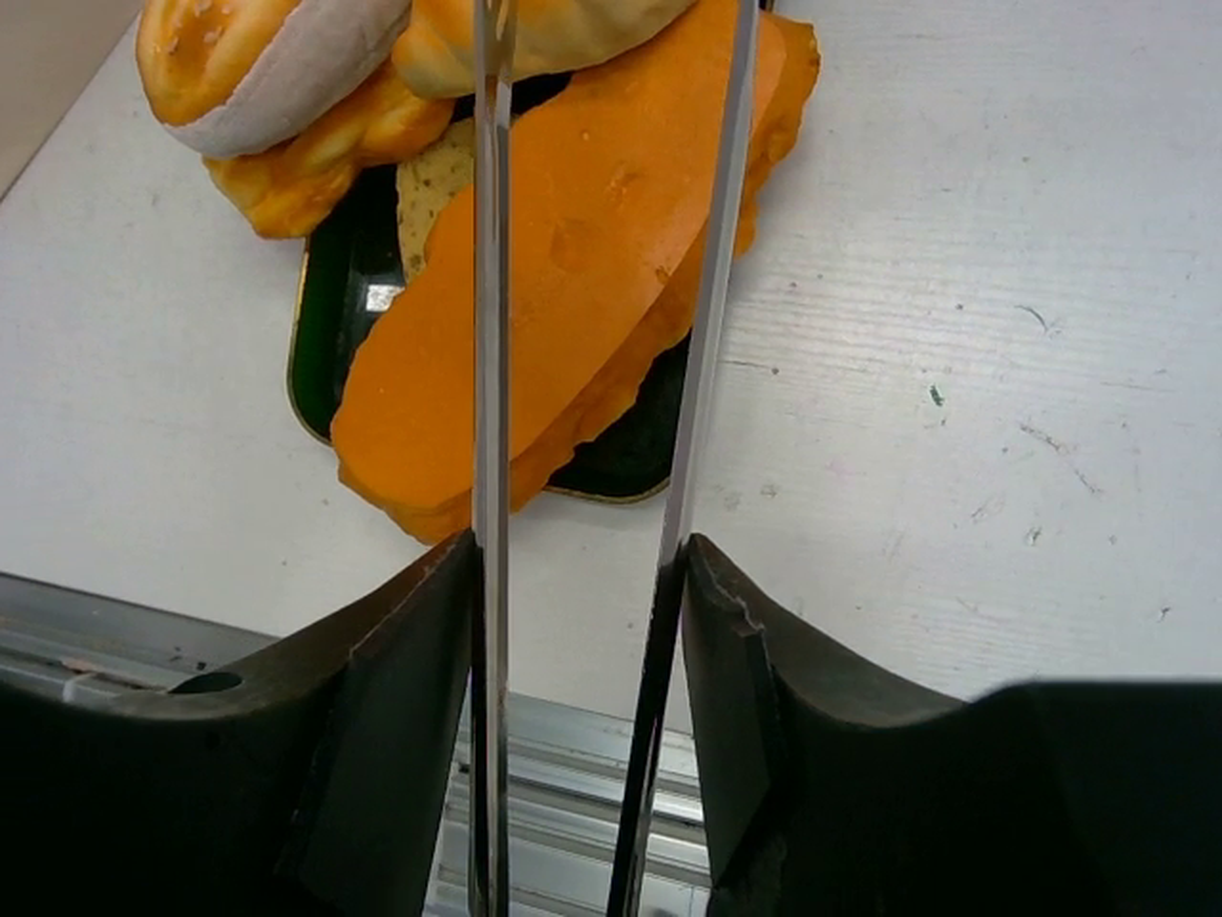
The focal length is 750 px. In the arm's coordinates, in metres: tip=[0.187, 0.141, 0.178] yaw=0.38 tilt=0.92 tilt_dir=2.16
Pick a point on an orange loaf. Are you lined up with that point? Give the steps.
Orange loaf: at (613, 157)
Going straight down, the gripper lands at: (700, 512)
Offset right in the image ≈ -0.020 m
Offset up in the image ≈ 0.121 m
Image right, in the arm's axes = (cos(yaw), sin(yaw)) = (cos(0.38), sin(0.38)) = (0.929, 0.371)
Image up, in the arm's axes = (-sin(yaw), cos(yaw)) = (-0.371, 0.929)
Move = offset right · image right + offset up · image up = -0.020 · (0.929, 0.371) + 0.121 · (-0.371, 0.929) = (-0.063, 0.105) m
Goal = tip + move = (0.187, 0.141) + (-0.063, 0.105) = (0.124, 0.246) m
Length of the move = √((-0.063)² + 0.105²) = 0.122 m
Lined up (within 0.02 m)? 0.122 ≥ 0.02, so no
